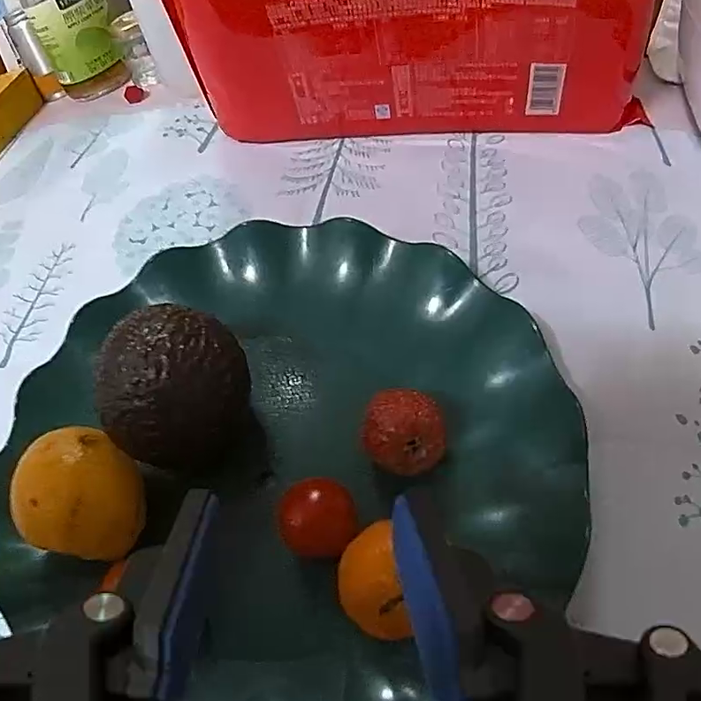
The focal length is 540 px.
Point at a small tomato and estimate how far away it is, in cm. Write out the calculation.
Pixel: (317, 516)
Endpoints: (318, 477), (318, 559)
Span in the image = 559 − 477 = 82 px
True span ≈ 2.8 cm
Depth = focal length × true span / span in the image = 540 × 2.8 / 82 = 18.4 cm
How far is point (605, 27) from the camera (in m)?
0.219
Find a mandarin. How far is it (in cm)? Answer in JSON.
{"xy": [366, 591], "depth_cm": 15.2}
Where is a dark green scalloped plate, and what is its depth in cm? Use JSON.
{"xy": [490, 322], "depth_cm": 20.9}
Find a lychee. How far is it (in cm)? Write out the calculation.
Pixel: (403, 432)
Endpoints: (403, 388), (403, 476)
Span in the image = 476 − 388 = 88 px
True span ≈ 3.1 cm
Depth = focal length × true span / span in the image = 540 × 3.1 / 88 = 19.0 cm
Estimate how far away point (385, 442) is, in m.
0.183
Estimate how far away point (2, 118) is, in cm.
42.8
